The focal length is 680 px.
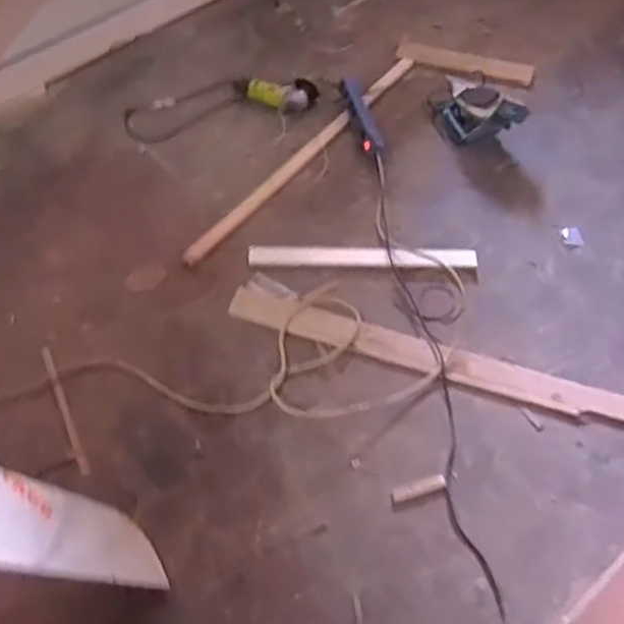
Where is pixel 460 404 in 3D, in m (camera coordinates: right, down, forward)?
(0.345, 0.208, 1.629)

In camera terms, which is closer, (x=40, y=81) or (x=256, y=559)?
(x=256, y=559)

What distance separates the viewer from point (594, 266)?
187.3 centimetres

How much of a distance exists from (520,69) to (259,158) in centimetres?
97.7

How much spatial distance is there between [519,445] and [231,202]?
3.390 ft

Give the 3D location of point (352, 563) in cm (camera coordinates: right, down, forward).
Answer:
(8.3, 51.7, 147.6)

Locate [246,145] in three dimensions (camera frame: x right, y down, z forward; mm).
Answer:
(-212, -547, 2165)

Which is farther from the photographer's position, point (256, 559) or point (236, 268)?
point (236, 268)

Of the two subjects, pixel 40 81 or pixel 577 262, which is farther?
pixel 40 81

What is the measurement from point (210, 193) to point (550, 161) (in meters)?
1.132

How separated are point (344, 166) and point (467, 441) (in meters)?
0.884

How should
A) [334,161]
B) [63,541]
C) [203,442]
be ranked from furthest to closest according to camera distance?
[334,161]
[203,442]
[63,541]

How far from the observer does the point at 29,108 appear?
2.285 m

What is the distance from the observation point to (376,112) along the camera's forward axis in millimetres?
2153

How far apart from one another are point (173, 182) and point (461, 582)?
133.6 centimetres

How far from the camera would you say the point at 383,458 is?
61.88 inches

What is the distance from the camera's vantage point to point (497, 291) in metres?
1.796

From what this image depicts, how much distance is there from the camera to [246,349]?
172.9cm

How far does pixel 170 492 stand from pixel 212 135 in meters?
1.161

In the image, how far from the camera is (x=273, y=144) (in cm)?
218.0

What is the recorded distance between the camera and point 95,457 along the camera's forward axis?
158.9 centimetres

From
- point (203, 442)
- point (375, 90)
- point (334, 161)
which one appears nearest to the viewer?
point (203, 442)

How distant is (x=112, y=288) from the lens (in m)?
1.840
